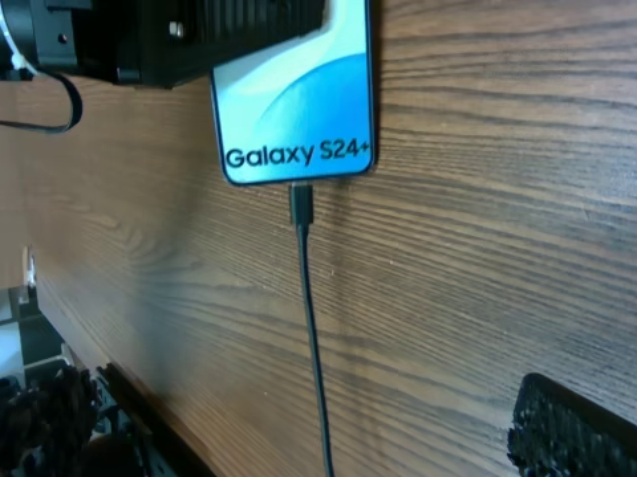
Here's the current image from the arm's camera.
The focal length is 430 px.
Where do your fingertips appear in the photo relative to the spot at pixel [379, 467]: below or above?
In the photo, the fingertips are above the spot at pixel [379, 467].
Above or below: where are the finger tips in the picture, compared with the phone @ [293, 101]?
The finger tips appear below the phone @ [293, 101] in the picture.
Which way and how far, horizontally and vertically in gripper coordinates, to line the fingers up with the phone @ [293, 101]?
It's 8 millimetres left and 45 millimetres up.
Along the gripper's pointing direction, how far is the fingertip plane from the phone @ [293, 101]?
144 millimetres or so.
